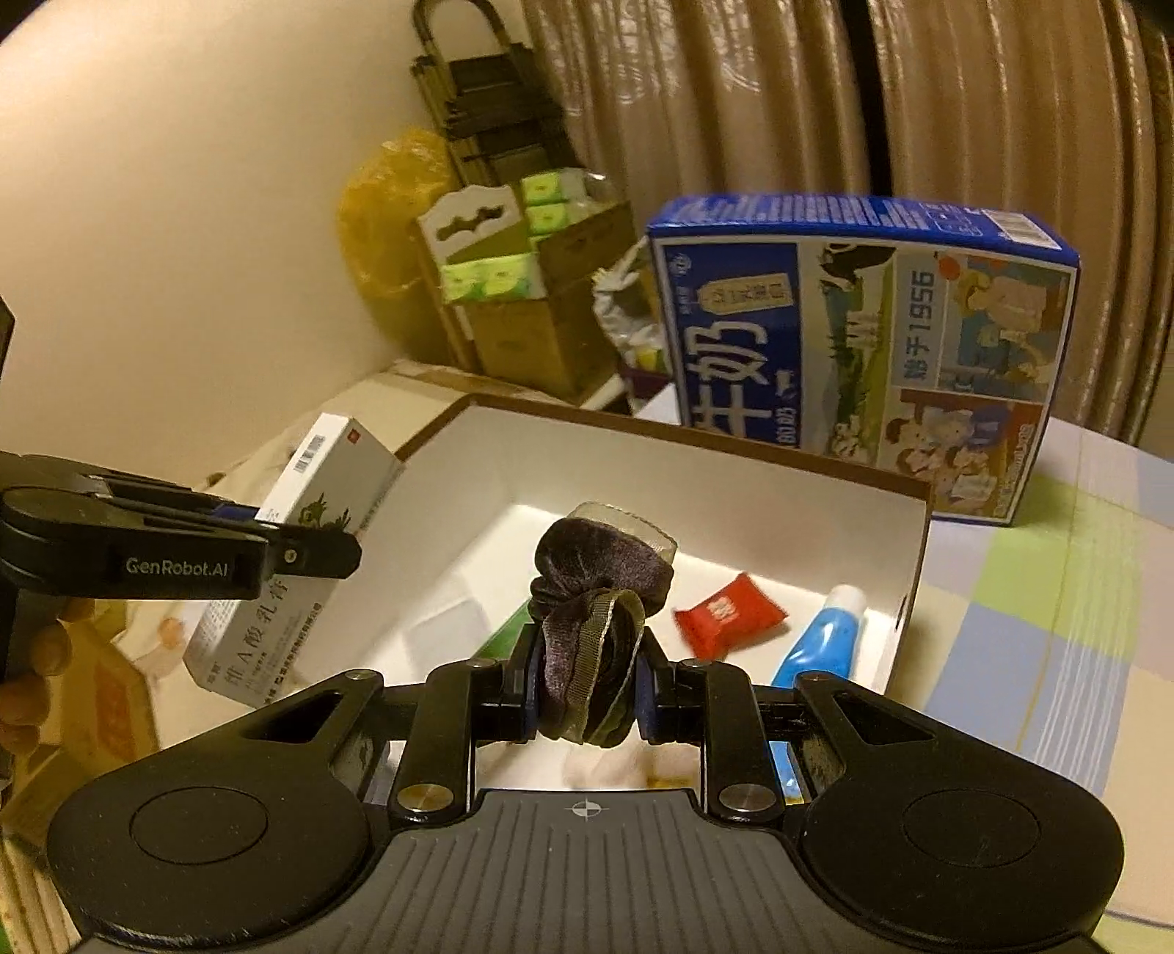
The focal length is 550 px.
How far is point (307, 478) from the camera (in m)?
0.198
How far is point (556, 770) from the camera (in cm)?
30.2
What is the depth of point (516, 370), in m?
1.273
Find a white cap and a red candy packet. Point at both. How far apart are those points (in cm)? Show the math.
White cap: at (845, 597), depth ≈ 31.6 cm
Red candy packet: at (727, 621), depth ≈ 33.0 cm
Offset in the image plane ≈ 7.6 cm
Depth offset = 33.0 − 31.6 = 1.4 cm
Straight-line distance = √(offset in the image plane² + depth offset²) = √(7.6² + 1.4²) = 7.7 cm
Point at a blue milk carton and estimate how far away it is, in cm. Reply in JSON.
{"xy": [899, 336], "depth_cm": 29.2}
